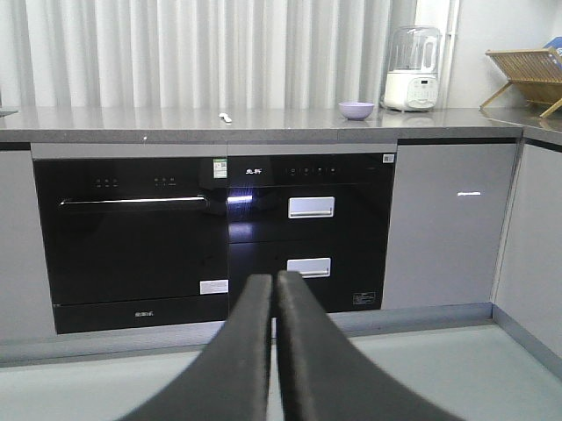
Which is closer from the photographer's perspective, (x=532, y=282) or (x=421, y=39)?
(x=532, y=282)

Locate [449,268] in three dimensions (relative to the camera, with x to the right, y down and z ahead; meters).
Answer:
(0.674, 0.292, 1.667)

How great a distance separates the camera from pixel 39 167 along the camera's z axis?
4.289 feet

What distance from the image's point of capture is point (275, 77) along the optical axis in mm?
1973

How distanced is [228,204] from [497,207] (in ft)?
3.23

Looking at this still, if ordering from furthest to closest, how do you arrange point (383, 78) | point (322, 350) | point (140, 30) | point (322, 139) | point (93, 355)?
point (383, 78) → point (140, 30) → point (93, 355) → point (322, 139) → point (322, 350)

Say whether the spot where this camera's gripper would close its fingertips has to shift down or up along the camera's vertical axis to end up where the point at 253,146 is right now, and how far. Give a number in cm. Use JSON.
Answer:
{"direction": "up", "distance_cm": 17.9}

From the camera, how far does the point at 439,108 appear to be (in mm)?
2051

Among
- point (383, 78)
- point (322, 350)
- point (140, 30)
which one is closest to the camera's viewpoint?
point (322, 350)

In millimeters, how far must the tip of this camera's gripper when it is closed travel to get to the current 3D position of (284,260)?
1443

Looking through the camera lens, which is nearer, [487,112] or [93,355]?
[93,355]

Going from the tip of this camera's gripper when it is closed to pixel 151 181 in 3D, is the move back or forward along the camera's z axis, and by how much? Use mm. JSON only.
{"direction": "forward", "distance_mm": 1260}

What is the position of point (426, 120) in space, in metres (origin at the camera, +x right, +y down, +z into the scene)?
(0.581, -0.270, 1.648)

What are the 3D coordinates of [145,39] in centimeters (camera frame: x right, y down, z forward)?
(-54.2, -65.4, 187.5)

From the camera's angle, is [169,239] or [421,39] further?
[421,39]

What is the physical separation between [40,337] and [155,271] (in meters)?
0.45

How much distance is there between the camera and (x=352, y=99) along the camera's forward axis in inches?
80.80

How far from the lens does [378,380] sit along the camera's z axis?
7.0 centimetres

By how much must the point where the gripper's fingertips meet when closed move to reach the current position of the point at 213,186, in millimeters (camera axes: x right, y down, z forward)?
(-190, -49, 1300)

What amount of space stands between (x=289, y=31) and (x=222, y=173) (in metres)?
0.85

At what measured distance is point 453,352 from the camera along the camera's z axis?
5.274 feet

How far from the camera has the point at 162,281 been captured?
1.49m

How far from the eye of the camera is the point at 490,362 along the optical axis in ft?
5.09

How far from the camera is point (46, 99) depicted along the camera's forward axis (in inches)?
73.01

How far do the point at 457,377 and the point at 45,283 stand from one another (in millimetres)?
1393

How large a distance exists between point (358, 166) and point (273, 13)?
0.85 metres

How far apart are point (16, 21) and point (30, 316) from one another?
1176mm
